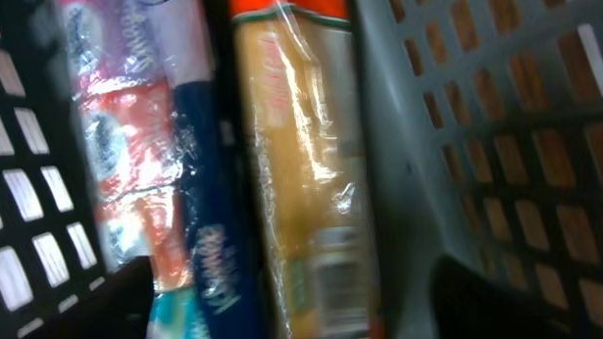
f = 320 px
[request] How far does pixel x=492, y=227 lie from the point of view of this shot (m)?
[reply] about 0.192 metres
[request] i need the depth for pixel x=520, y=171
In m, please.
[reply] about 0.159 metres
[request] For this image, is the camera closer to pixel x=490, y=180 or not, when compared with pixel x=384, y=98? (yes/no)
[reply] yes
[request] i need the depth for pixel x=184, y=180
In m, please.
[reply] about 0.161 metres
